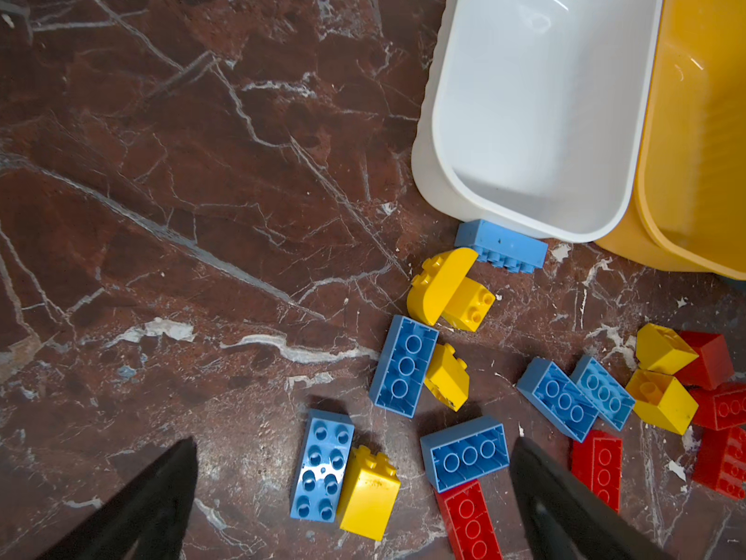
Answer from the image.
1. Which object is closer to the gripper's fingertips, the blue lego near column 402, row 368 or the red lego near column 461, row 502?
blue lego
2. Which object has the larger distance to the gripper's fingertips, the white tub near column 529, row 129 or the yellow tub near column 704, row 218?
yellow tub
